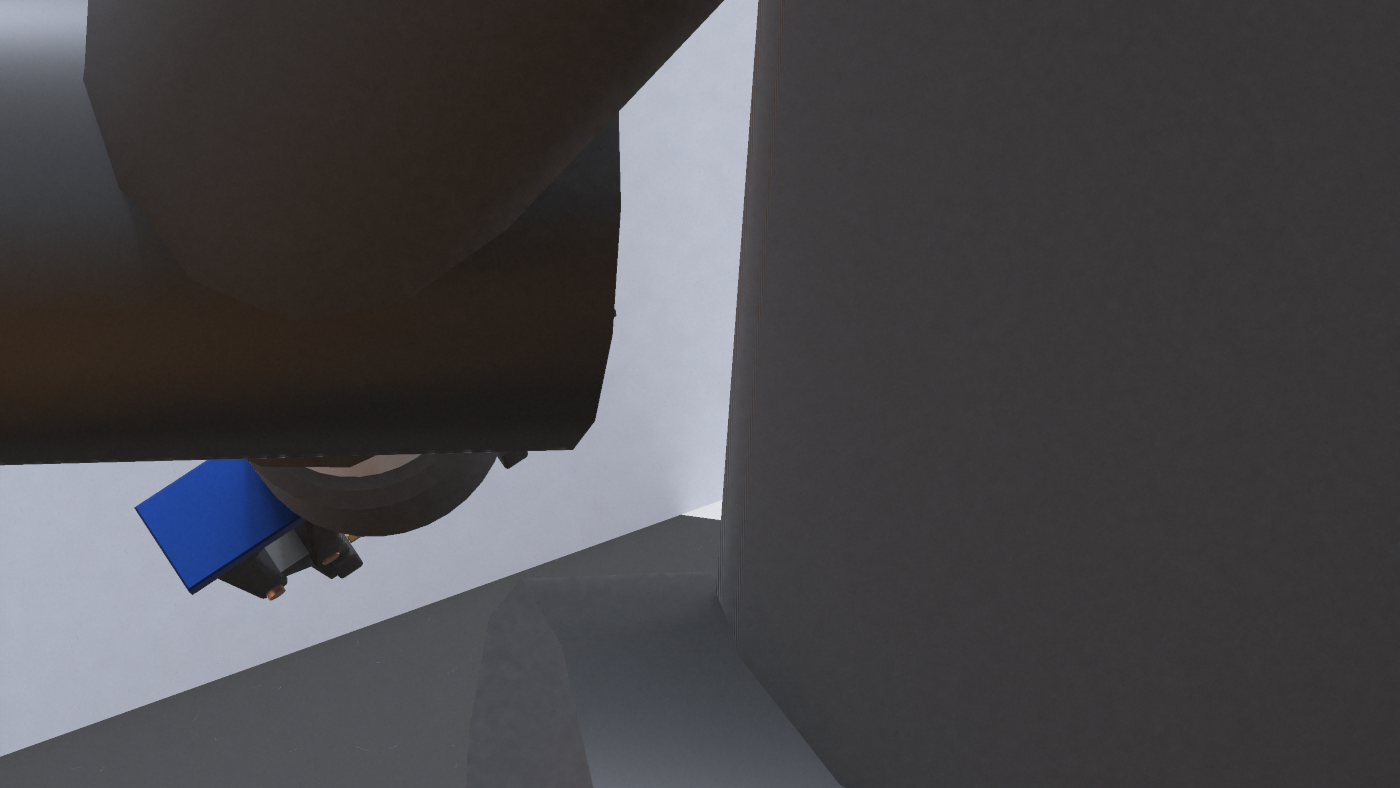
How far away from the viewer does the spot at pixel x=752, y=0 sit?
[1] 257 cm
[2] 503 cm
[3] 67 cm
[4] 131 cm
[2]
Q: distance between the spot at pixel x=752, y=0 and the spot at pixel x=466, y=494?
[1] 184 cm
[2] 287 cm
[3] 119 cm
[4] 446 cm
[4]
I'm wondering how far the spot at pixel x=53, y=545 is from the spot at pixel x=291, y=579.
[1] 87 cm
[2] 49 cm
[2]
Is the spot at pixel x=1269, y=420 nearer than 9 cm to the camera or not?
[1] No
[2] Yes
[1]
